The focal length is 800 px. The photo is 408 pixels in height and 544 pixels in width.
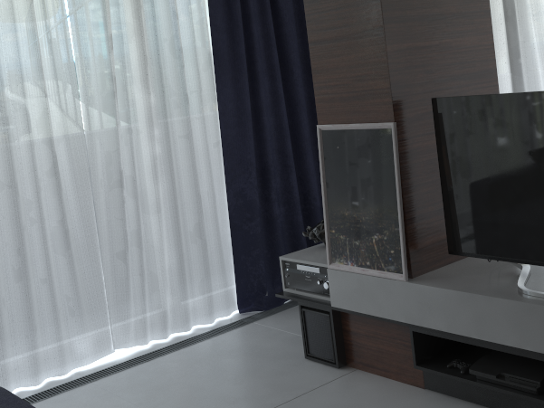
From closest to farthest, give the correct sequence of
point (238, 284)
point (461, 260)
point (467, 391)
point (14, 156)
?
1. point (467, 391)
2. point (461, 260)
3. point (14, 156)
4. point (238, 284)

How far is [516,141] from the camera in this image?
3226mm

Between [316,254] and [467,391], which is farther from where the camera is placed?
[316,254]

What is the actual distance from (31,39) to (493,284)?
8.55 ft

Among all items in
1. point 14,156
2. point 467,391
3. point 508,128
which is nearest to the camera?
point 508,128

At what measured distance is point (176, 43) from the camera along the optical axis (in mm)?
4683

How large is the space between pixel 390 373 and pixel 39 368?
1.82 metres

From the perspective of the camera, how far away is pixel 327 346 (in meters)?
4.09

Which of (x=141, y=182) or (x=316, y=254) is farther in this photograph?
(x=141, y=182)

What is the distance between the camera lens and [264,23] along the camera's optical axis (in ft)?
16.7

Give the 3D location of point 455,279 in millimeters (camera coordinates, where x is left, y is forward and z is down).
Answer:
(-795, 3535, 320)

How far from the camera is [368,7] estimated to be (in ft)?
11.4

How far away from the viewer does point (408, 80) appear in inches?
140

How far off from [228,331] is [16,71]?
1.93m

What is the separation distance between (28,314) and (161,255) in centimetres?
83

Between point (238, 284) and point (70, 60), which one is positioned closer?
point (70, 60)

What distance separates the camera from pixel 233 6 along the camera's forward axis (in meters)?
4.93

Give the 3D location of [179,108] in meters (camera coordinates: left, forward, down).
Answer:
(0.55, 4.76, -0.57)

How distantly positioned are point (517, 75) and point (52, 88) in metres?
2.67

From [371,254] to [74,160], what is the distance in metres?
1.72

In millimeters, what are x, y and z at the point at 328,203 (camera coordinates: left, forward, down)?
(-272, 3911, -7)

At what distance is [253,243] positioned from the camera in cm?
514

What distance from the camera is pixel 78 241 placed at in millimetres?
4436
